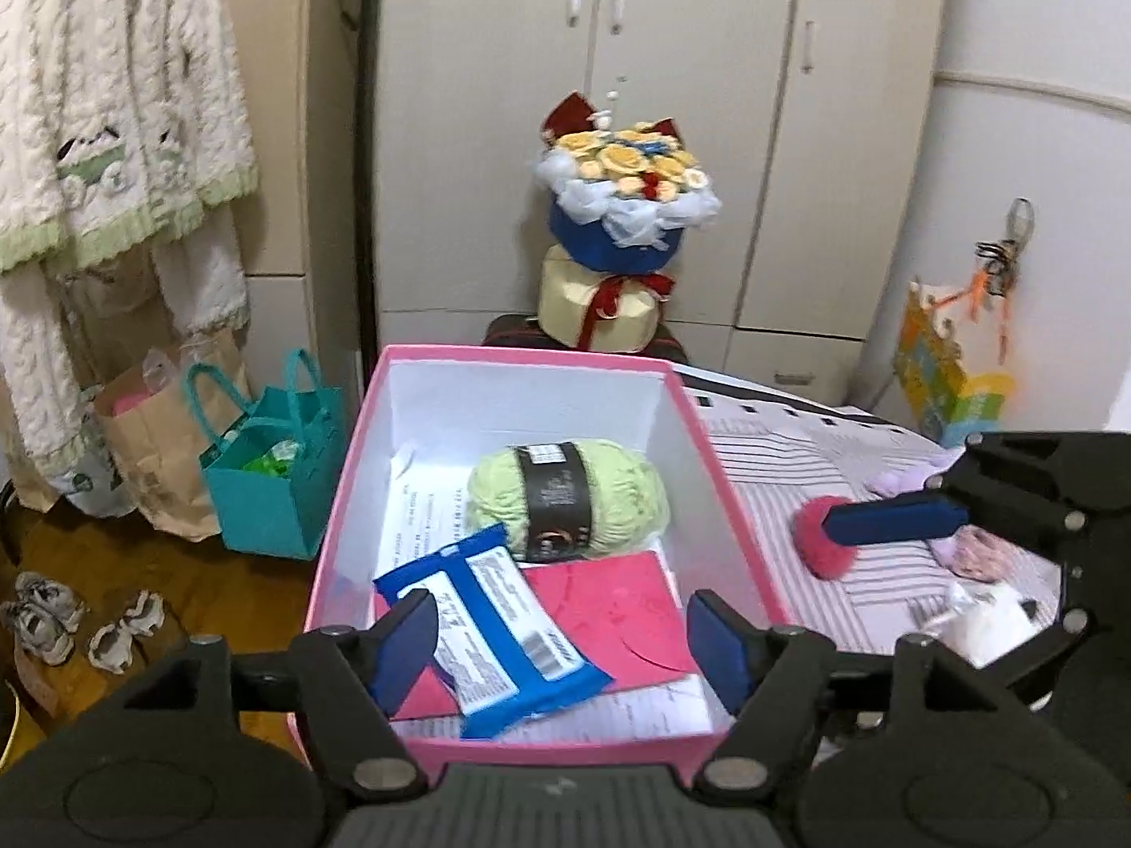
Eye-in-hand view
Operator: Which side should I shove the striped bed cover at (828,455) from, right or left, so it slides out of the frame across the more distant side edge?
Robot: right
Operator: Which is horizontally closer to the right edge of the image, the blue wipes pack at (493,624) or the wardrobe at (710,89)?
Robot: the wardrobe
